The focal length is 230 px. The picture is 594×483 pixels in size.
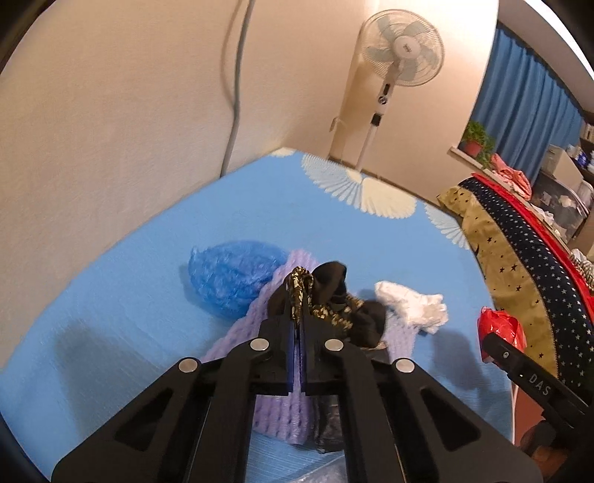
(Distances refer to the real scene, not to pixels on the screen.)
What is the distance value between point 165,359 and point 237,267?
92 mm

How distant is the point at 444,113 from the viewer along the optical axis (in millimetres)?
1036

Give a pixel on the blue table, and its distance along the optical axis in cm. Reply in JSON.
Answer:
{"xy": [130, 297], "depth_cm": 14.4}

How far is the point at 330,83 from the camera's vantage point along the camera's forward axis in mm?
666

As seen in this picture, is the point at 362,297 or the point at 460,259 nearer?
the point at 362,297

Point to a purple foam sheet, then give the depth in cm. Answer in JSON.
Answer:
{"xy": [278, 412], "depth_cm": 11.0}

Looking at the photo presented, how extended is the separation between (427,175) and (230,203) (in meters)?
1.461

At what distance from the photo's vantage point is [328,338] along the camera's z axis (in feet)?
0.287

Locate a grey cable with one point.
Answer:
(237, 81)

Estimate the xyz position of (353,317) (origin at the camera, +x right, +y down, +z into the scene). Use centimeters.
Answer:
(3.8, 5.0, 14.5)

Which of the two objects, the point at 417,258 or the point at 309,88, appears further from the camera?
the point at 309,88

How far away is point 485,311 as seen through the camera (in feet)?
0.528

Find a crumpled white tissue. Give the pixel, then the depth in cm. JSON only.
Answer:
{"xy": [412, 303], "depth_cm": 19.6}

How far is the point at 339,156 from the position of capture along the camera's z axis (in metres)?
1.421

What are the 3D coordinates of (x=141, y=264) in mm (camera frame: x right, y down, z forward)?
(-139, 19, 169)

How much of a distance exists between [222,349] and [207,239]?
0.396 ft

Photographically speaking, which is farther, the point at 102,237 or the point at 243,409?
the point at 102,237

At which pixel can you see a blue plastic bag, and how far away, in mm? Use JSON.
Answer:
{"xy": [230, 279], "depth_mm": 172}

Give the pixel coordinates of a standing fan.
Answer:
(401, 51)

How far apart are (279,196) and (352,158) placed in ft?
4.066

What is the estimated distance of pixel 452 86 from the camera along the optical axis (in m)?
0.909

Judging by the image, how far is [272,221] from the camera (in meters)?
0.273

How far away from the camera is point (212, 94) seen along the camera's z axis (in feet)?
0.684
